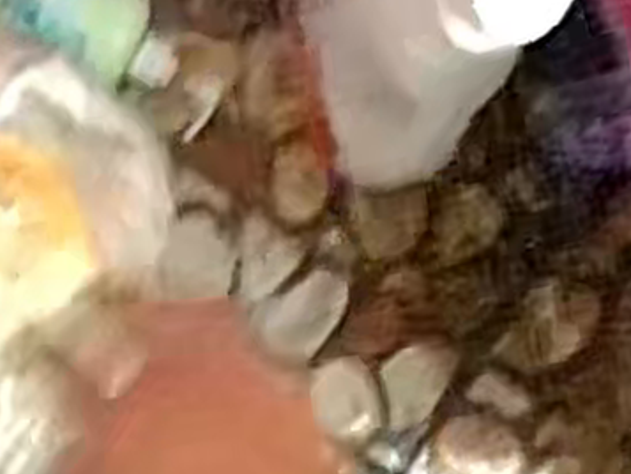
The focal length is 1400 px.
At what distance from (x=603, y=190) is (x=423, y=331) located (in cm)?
15.1

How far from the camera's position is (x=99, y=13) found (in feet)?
2.780

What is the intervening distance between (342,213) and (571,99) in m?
0.167

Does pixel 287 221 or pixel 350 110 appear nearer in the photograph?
pixel 350 110

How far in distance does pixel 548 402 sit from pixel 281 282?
20.3 cm

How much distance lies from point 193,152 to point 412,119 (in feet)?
0.594

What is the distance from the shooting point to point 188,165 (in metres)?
0.910

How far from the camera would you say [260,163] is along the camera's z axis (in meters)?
0.919

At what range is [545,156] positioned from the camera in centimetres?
95.7

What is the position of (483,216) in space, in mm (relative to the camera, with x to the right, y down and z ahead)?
(112, -13, 961)

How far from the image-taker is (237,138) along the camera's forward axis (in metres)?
0.912

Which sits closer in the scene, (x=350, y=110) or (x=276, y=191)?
(x=350, y=110)

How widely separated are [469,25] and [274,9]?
279 mm

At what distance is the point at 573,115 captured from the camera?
0.949 metres

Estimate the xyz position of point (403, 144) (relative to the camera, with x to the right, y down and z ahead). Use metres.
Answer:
(0.049, -0.051, 0.794)

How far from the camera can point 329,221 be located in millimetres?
935

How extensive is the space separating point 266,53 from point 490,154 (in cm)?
16.8

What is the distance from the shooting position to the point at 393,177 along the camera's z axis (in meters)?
0.808

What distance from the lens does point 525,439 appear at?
971 millimetres

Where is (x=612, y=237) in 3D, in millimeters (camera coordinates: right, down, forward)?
(197, 1, 963)

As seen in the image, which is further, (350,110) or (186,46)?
(186,46)
